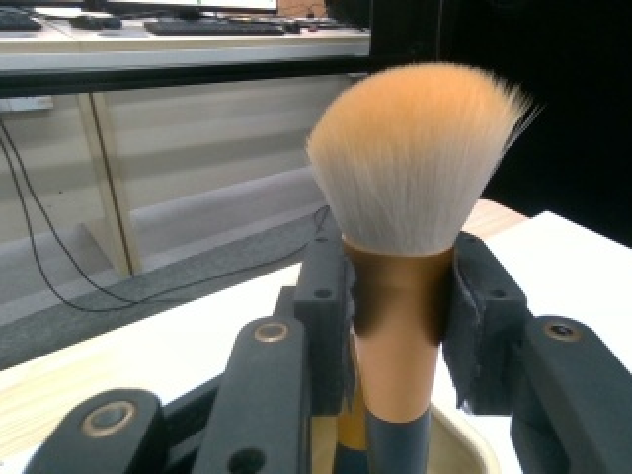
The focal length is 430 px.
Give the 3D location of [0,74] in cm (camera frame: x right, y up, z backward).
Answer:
(-51.2, 26.7, -74.4)

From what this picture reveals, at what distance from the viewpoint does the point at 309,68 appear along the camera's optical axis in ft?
3.60

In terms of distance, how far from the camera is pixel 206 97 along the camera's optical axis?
1.37 m

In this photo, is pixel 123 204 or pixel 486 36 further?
pixel 123 204

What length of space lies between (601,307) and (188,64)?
2.825 ft

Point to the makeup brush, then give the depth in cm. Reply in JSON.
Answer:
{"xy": [405, 287], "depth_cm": 8.5}

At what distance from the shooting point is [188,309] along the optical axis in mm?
403

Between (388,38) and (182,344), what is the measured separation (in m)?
1.13

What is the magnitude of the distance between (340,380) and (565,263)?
461mm

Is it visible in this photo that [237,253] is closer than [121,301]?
No

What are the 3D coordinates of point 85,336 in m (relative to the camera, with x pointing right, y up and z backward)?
(-0.644, -0.281, -1.261)

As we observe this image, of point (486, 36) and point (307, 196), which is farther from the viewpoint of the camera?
point (307, 196)

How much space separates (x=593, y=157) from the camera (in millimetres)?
1004

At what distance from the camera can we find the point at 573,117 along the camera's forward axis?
1019mm

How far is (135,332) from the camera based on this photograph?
376 millimetres

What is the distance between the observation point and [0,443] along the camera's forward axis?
28.8 centimetres

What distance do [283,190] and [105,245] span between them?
2.503 ft

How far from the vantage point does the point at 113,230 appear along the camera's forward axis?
137.1 centimetres
